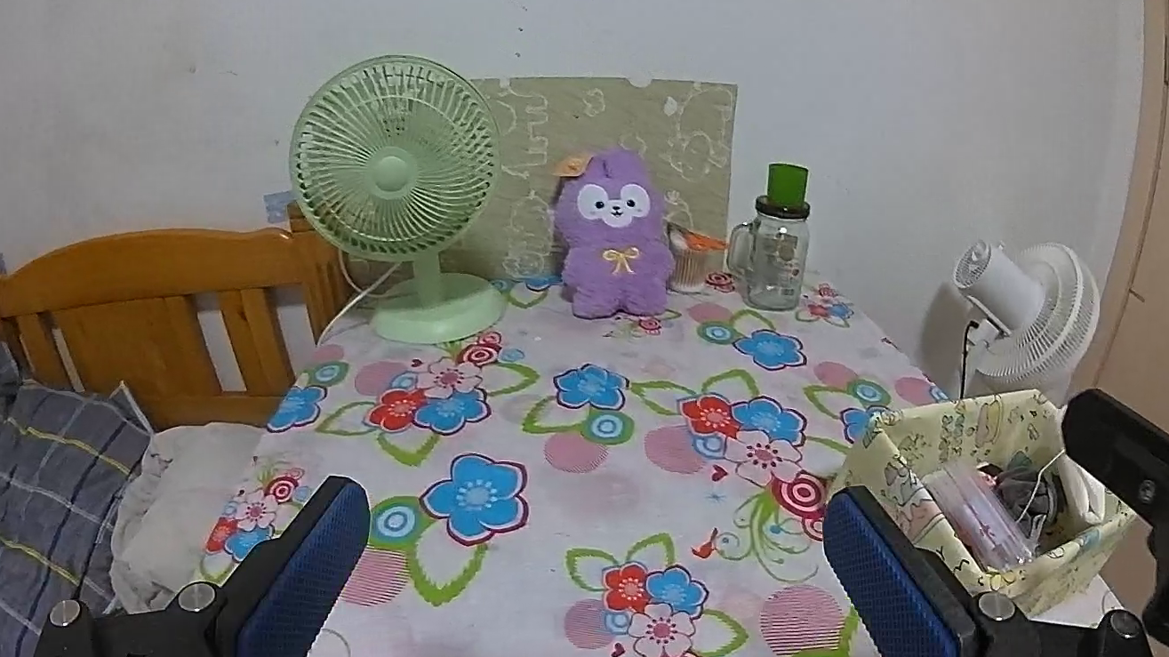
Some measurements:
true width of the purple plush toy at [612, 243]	13 centimetres.
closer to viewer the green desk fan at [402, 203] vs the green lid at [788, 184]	The green desk fan.
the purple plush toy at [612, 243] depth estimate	66 centimetres.
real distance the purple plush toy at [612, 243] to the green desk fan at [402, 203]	26 centimetres.
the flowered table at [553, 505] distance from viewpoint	40 centimetres.
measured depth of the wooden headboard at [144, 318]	69 centimetres.
